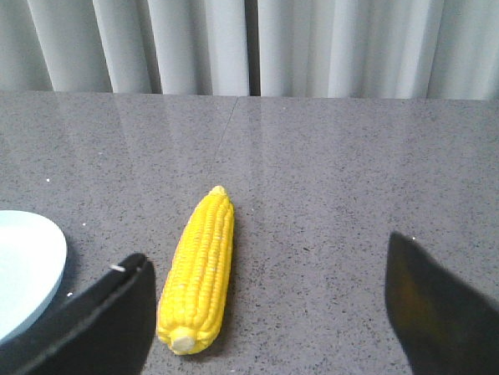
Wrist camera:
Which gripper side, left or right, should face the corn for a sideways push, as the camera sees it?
left
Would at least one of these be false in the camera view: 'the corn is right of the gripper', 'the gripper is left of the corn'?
yes
